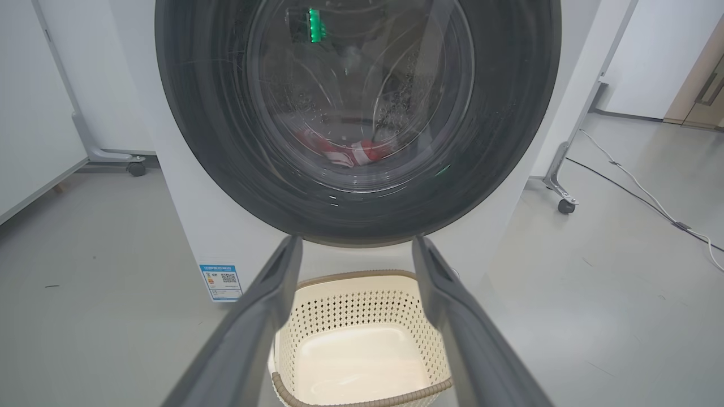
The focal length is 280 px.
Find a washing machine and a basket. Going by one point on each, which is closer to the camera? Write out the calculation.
Washing machine: at (343, 112), depth ≈ 44.3 cm
Basket: at (358, 355), depth ≈ 51.9 cm
Depths: 44.3 < 51.9
Answer: washing machine
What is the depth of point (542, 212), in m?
1.023
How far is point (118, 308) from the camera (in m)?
0.556
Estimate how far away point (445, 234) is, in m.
0.497
